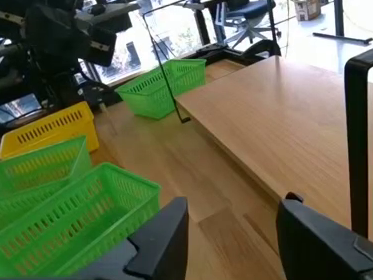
Input: From the jaws, how far left or right is the bare plank at x=318, y=137 (meters)? Return JSON. Use signs: + is left.
Output: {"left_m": -0.104}
Input: If the hand keeps moving straight where it points, how far until the fingertips are level with the bare plank at x=318, y=137 (meters)? Return JSON.
Output: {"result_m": 0.213}
